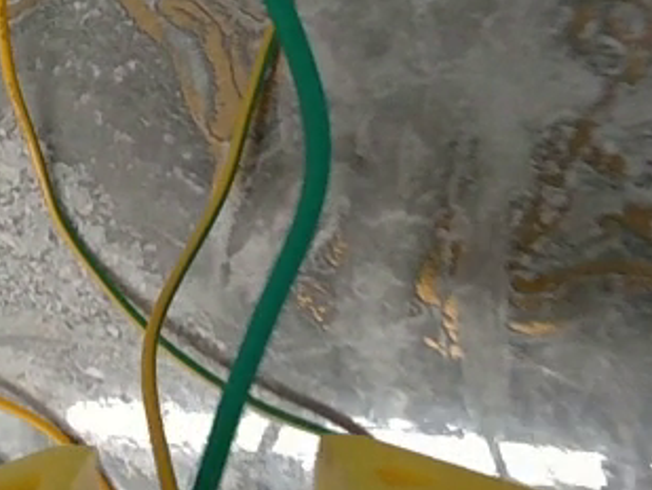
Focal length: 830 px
1. Distance of the surface at [492, 400] from the lens? [centimetres]
12
2. The surface at [239, 41] and the surface at [553, 218]: distance? [centimetres]
5
3. please estimate depth for the surface at [353, 3]
[centimetres]
11
4. depth of the surface at [239, 41]
[centimetres]
11
5. Guess how far the surface at [427, 60] is from the lens. [centimetres]
11
6. Say the depth of the surface at [553, 218]. [centimetres]
11
7. Please report the distance between the lens and the surface at [302, 400]. [centimetres]
13
8. distance from camera to the surface at [256, 49]? [centimetres]
11
